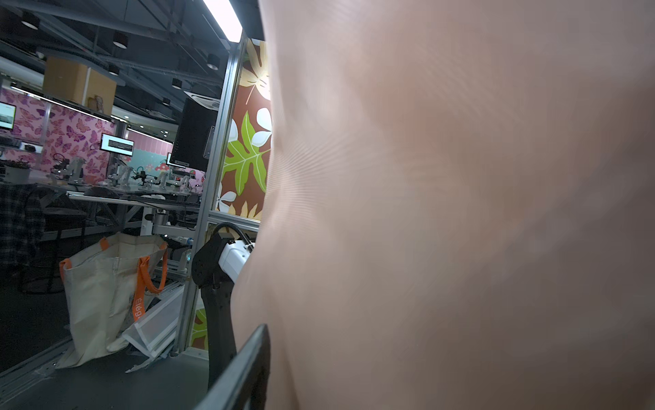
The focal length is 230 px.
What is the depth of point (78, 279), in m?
0.59
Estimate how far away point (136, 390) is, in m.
0.55
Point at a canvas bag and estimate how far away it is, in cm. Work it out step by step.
Pixel: (105, 274)
Edge pixels: (111, 352), (114, 235)
Size in the image = √((114 - 111)² + (352 - 235)²) = 117 px
True size ≈ 33.8 cm
Distance = focal length × true size / size in the image = 230 × 33.8 / 117 = 66.4 cm
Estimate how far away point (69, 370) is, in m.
0.56
